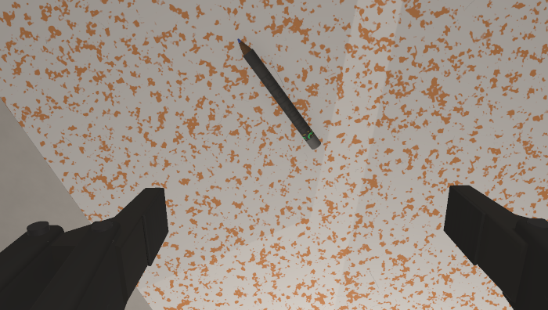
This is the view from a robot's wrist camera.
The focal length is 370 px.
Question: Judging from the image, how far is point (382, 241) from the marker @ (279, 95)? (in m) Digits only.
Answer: 0.217

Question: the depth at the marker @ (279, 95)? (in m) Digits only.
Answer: 0.378

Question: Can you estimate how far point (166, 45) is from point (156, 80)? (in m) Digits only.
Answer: 0.038

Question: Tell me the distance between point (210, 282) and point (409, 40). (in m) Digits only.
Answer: 0.360

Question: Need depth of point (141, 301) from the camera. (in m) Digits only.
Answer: 1.268

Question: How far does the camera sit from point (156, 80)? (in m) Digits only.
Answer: 0.383

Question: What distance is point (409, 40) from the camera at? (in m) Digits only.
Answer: 0.375

